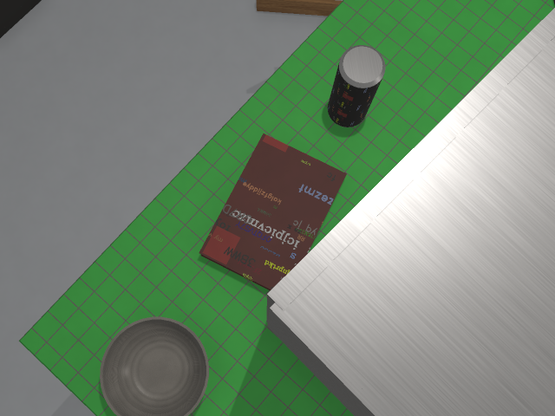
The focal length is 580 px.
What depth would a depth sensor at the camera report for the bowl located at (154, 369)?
70.0 centimetres
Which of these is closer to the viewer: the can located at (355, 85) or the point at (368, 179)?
the can located at (355, 85)
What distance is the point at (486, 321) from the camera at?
25.5 centimetres
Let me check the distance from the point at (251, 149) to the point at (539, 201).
52.9 centimetres
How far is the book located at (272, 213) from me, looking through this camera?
72.4 centimetres
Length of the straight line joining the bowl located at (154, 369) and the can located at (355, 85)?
41.3 centimetres
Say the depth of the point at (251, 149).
76.7 centimetres
